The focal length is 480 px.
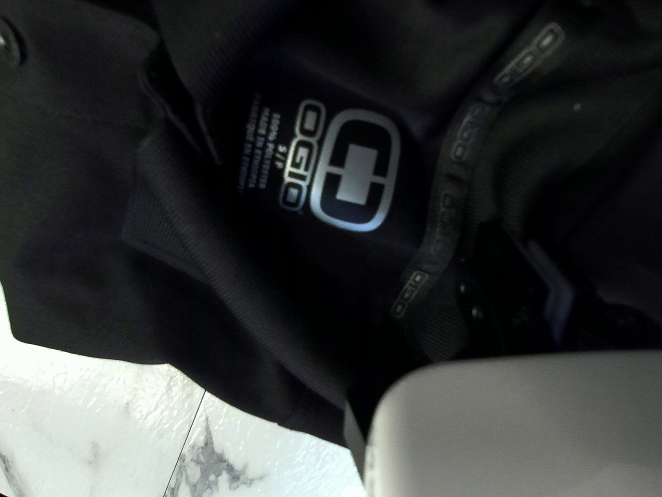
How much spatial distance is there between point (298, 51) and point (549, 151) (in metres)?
0.078

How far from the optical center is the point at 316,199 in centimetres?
15.0

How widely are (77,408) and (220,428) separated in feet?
0.324

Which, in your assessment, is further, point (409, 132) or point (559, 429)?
point (409, 132)

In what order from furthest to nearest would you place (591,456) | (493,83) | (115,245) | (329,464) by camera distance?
(329,464) → (115,245) → (493,83) → (591,456)

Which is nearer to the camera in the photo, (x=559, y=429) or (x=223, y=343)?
(x=559, y=429)

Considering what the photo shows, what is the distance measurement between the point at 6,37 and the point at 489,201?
0.141 meters

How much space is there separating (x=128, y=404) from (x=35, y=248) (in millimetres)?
166

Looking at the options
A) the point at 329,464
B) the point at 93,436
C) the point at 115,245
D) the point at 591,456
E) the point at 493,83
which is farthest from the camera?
the point at 93,436

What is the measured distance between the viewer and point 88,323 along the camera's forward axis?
0.555 feet

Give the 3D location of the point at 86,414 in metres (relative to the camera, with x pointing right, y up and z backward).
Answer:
(-0.157, -0.107, -0.304)

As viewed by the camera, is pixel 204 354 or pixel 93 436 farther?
pixel 93 436

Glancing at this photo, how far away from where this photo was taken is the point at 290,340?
147 mm

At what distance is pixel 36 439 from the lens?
1.081ft

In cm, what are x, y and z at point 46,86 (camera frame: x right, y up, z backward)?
(-7.9, 4.5, -13.1)

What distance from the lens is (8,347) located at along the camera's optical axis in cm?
28.7

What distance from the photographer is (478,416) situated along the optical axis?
0.072 metres

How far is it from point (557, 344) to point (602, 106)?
6.7 centimetres

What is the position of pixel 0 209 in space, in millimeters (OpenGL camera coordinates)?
(-107, 13, -152)

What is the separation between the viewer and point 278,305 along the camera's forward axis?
14.4 cm

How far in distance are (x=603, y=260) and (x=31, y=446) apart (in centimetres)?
37.3

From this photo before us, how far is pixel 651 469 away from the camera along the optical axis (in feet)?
0.211

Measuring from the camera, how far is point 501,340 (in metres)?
0.108
